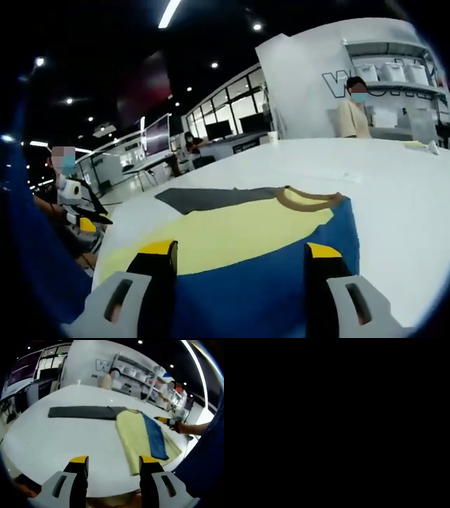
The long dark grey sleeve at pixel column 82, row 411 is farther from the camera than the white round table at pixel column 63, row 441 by 0.148 metres.
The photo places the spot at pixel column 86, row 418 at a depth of 0.283 metres.
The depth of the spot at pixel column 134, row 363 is 1.966 metres.
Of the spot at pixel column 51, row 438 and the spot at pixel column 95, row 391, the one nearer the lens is the spot at pixel column 51, row 438.
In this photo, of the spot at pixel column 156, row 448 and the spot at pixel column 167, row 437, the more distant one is the spot at pixel column 167, row 437.
